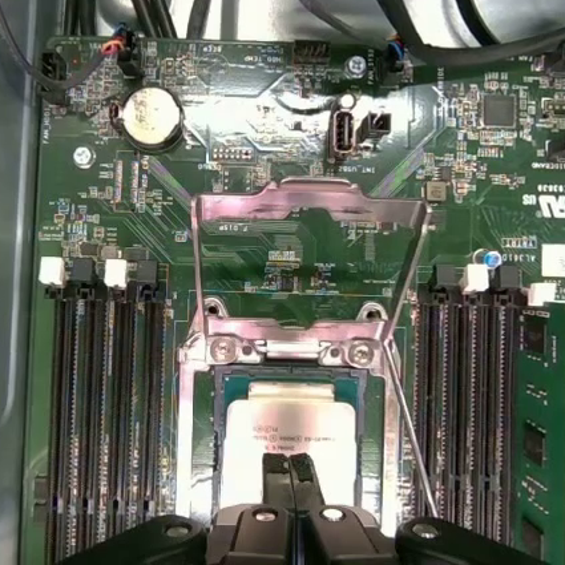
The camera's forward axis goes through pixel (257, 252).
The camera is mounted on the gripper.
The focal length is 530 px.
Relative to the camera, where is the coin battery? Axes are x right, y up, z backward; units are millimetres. (-36, 46, -179)
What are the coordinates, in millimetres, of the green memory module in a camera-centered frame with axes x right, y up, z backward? (88, -55, -160)
